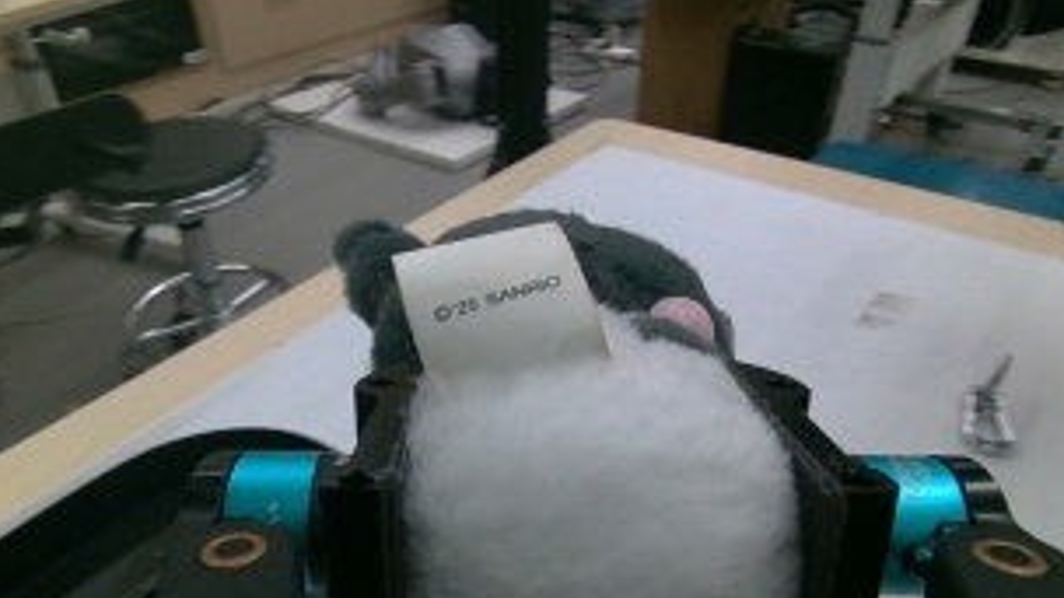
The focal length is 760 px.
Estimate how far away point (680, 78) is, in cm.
227.5
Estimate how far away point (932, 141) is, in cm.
232.2
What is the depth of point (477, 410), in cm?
8.2
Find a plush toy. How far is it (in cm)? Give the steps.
Location: (600, 491)
Opposite edges: (405, 503), (797, 513)
Apparent size = sqrt((797 - 405)**2 + (513 - 503)**2) = 392 px
True size ~ 4.0 cm
Depth = focal length * true size / apparent size = 760 * 4.0 / 392 = 7.8 cm
